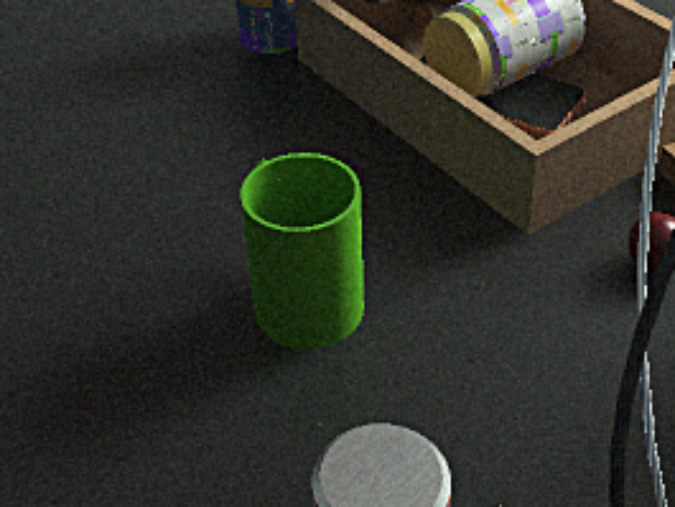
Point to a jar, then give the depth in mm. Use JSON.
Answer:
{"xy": [505, 31], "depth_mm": 890}

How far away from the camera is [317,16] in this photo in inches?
37.32

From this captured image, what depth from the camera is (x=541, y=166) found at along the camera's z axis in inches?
31.17

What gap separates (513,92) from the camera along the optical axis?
3.091 ft

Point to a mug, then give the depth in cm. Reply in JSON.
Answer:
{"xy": [304, 261], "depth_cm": 70.1}

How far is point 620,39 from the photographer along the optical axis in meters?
0.936
